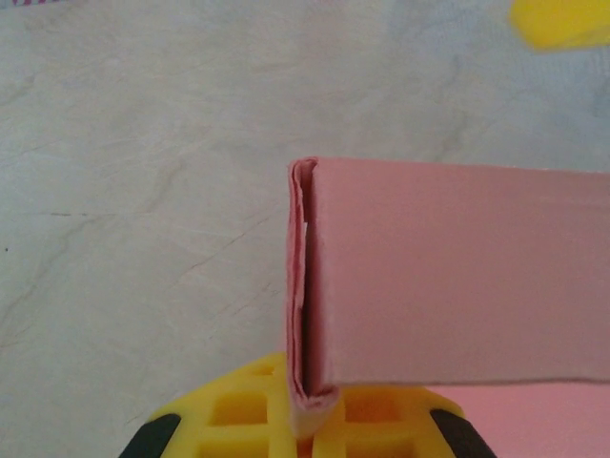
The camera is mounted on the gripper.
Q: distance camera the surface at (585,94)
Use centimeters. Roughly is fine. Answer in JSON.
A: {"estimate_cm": 33}
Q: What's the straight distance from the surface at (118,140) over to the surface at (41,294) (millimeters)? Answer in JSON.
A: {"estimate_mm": 107}
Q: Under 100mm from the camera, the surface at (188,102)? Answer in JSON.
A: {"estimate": false}
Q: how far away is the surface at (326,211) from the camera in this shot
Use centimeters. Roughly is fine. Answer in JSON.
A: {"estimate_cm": 6}
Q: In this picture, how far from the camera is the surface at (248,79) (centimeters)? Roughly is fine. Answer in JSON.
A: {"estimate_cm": 29}
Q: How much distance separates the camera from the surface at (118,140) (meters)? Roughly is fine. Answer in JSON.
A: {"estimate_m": 0.23}
